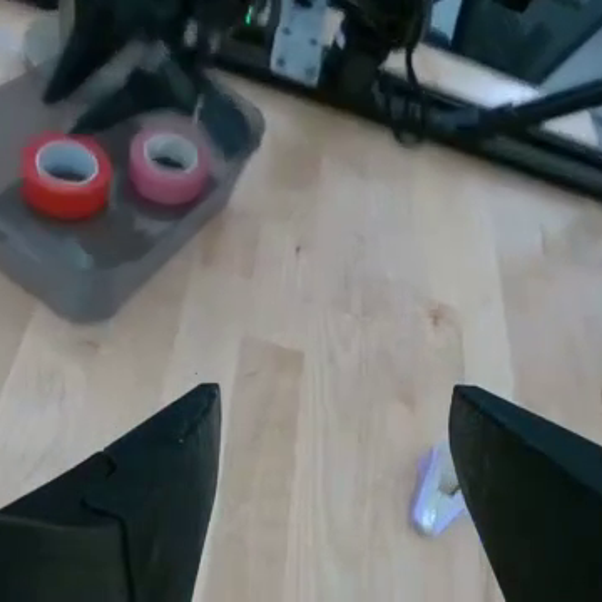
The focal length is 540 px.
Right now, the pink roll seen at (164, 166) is 0.355 metres from the gripper tips.
